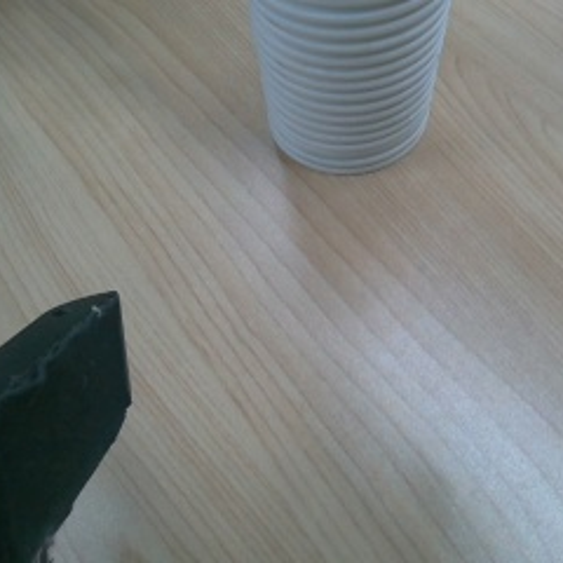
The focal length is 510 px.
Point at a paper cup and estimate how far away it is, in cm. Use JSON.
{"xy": [348, 52], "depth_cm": 16.3}
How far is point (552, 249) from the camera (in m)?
0.198
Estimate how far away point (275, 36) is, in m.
0.170
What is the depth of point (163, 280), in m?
0.204
